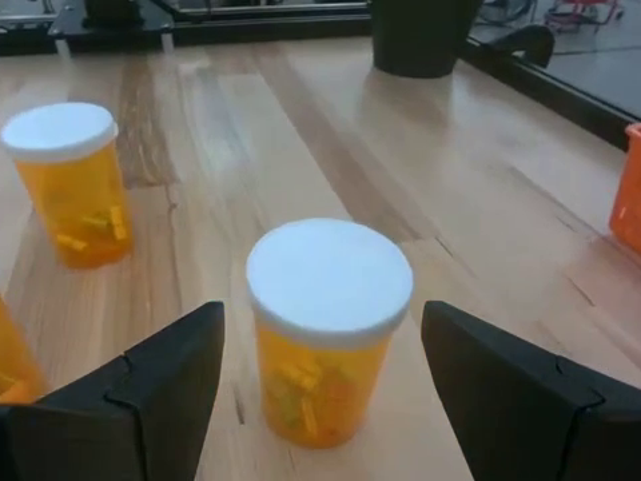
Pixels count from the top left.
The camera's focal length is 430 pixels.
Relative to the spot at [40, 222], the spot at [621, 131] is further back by 11.2 centimetres.
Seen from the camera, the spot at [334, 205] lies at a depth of 25.7 centimetres.
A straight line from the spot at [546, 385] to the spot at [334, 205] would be 19.7 centimetres long.
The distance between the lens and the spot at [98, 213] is 19.0 centimetres.
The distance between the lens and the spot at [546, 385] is 6.6 centimetres.
